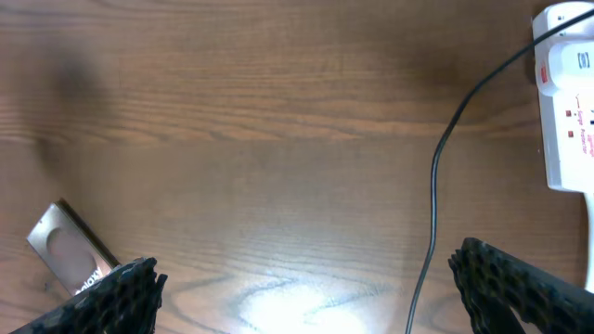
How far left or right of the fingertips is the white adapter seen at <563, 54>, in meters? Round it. Right: 0.27 meters.
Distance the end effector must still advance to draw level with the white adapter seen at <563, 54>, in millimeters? Around 245 millimeters.
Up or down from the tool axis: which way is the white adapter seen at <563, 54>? Up.
